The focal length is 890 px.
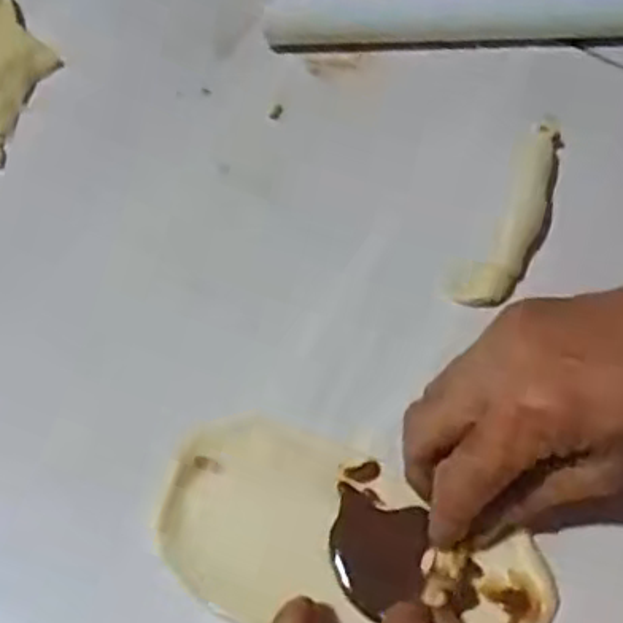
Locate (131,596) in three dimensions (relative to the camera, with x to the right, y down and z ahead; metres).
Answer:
(-0.092, 0.146, 0.450)

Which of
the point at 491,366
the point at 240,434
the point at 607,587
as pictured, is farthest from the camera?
the point at 607,587

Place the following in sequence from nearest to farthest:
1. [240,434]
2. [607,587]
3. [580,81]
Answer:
[240,434], [607,587], [580,81]

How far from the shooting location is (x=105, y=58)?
0.46 metres

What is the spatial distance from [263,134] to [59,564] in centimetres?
24.1

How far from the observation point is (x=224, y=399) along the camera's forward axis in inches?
18.71

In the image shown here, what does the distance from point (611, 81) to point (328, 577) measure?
11.93 inches

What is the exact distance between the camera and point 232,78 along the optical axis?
465mm

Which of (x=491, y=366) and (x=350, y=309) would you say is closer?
(x=491, y=366)

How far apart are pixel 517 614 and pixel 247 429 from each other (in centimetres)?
13.0

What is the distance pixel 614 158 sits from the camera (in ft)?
1.57

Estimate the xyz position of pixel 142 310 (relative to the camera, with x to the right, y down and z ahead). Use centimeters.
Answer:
(-8.9, 0.0, 46.5)

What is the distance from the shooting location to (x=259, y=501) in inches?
14.23

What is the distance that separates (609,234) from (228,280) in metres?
0.21

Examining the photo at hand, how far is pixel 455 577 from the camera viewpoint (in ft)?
1.14

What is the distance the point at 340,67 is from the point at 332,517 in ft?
0.78

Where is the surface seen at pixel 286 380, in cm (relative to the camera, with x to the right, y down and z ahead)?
(-1.3, 3.7, 47.1)

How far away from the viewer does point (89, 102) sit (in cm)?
45.0

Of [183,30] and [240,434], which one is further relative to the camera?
[183,30]

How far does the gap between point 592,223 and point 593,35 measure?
100mm

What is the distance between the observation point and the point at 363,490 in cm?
36.8

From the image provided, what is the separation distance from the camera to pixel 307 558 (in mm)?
355
